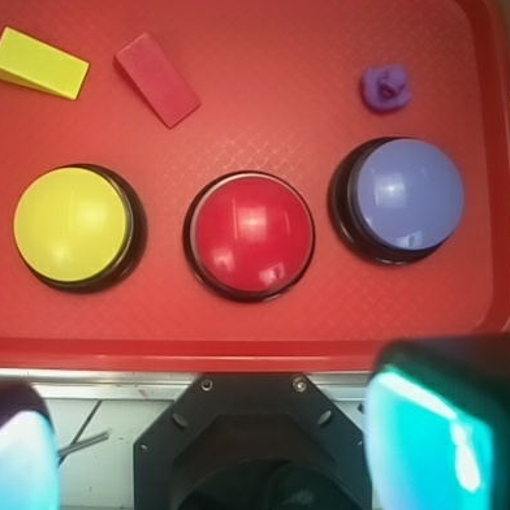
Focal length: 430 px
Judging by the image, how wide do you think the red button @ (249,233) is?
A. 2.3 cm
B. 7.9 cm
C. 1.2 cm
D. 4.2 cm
B
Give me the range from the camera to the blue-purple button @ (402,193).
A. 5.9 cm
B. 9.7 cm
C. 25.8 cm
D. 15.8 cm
C
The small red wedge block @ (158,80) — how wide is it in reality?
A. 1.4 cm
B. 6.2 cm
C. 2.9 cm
C
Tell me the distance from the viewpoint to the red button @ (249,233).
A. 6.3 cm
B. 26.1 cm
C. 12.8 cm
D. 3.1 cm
B
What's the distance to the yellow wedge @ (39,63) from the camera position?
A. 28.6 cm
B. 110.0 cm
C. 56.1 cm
A
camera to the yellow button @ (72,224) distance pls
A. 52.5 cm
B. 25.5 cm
B
